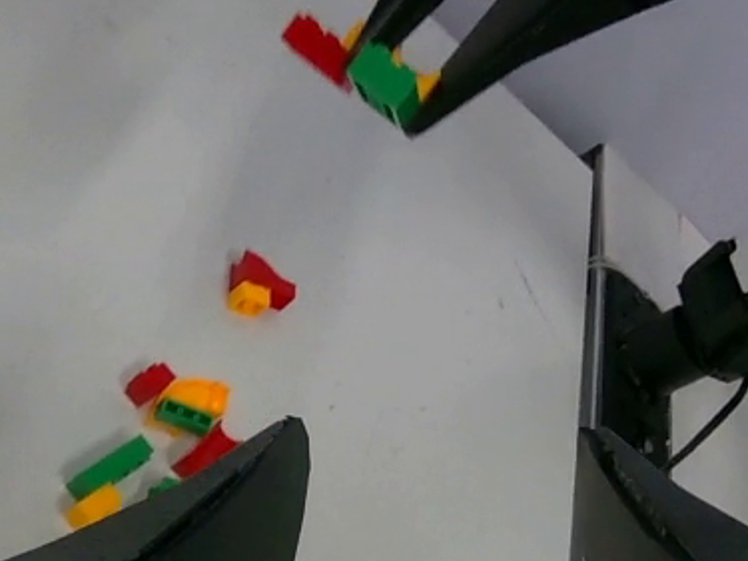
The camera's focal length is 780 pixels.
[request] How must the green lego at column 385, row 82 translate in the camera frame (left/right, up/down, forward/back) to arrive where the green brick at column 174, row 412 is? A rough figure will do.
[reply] left 11 centimetres, down 10 centimetres, forward 13 centimetres
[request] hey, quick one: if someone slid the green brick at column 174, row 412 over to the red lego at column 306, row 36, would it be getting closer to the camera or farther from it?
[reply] closer
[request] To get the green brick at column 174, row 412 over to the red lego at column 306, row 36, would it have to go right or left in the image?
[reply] right
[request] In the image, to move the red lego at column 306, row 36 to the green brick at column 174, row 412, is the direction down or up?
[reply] down
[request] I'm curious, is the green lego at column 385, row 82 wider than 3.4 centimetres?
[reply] no
